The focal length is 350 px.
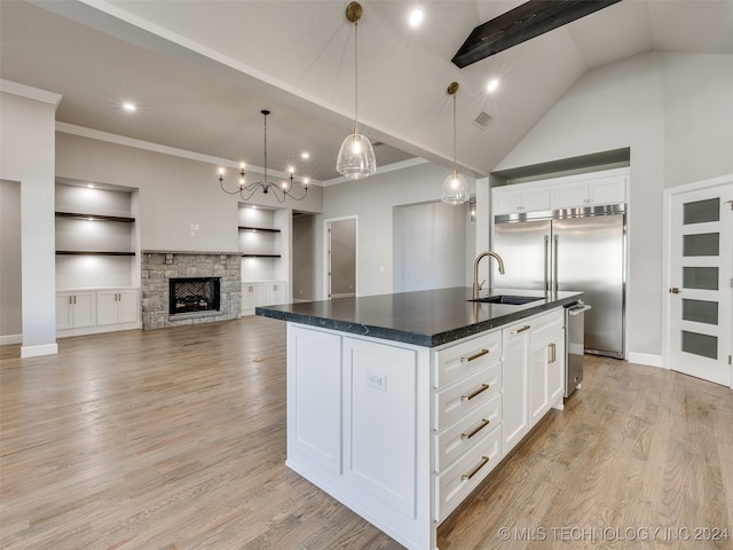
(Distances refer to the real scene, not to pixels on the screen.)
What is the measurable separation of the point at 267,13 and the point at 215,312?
5.99m

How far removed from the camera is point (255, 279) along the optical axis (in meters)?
8.66

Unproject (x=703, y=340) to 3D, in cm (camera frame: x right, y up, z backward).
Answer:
(354, -69, -362)

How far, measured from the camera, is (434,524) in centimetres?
141

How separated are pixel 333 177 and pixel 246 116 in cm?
364

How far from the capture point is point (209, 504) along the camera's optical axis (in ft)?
5.59

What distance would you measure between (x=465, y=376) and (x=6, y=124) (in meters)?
5.91

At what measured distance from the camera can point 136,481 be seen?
1.89 metres

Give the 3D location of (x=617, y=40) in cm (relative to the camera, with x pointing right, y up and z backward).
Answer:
(286, 267, -394)

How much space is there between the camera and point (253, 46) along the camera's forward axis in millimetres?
2510

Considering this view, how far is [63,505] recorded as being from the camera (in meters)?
1.70

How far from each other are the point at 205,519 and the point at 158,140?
20.9ft

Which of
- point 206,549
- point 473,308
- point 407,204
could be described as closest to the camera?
point 206,549

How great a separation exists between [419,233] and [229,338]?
16.0 feet

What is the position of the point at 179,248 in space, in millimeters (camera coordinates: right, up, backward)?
(-3604, 518, -6652)

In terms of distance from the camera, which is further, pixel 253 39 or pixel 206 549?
pixel 253 39

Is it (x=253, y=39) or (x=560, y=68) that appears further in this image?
(x=560, y=68)

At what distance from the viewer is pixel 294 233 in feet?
33.5

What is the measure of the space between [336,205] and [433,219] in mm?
2430

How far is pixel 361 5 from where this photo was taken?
2.61m

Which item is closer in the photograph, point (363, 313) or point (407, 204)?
point (363, 313)

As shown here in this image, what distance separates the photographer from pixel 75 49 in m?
3.50

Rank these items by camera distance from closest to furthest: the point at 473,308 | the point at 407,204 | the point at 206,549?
the point at 206,549 → the point at 473,308 → the point at 407,204
